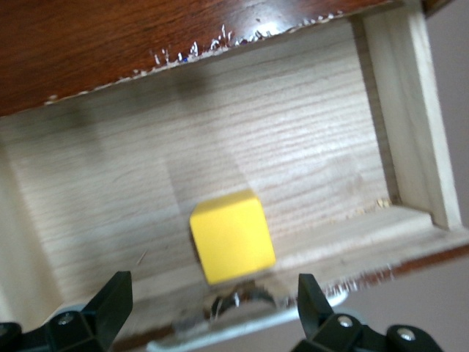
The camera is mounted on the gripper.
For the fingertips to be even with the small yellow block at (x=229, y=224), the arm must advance 3.0 centimeters.
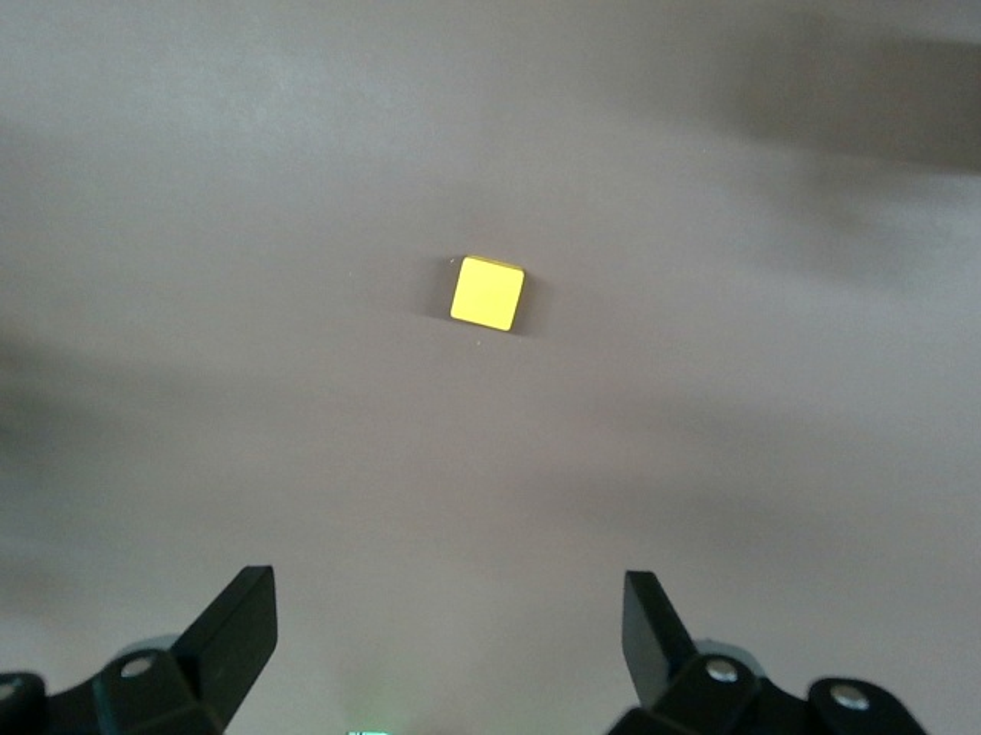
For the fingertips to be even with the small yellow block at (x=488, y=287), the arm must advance 32.4 centimeters.
